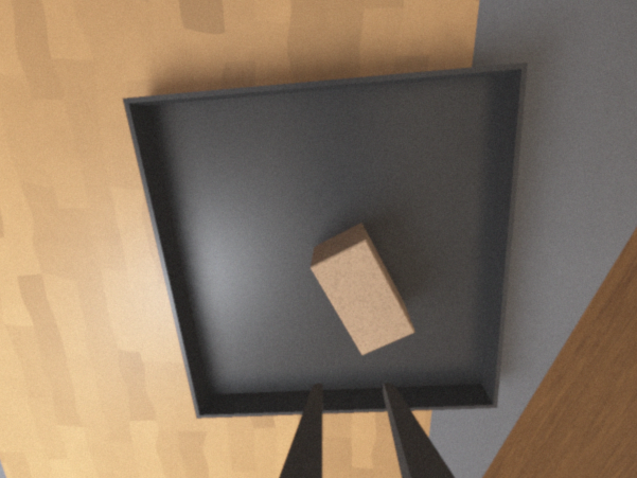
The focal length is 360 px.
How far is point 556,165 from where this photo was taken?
220mm

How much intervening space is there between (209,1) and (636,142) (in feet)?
0.86

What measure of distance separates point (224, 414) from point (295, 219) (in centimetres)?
15.1

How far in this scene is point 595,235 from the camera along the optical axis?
0.23 meters

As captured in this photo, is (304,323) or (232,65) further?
(304,323)

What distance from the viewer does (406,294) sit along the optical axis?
9.72 inches

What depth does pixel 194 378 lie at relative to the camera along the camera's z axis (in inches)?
10.07

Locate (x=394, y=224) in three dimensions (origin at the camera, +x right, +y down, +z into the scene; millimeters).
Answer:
(50, -10, 233)

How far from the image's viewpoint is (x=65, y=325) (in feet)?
0.89

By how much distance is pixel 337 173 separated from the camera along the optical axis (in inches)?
8.85

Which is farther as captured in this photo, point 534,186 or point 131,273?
point 131,273

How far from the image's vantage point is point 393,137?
217 millimetres

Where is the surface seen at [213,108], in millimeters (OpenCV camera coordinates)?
(-63, -78, 217)

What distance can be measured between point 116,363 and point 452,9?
0.33m

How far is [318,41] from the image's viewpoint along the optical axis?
0.21 meters

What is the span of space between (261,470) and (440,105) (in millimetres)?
315
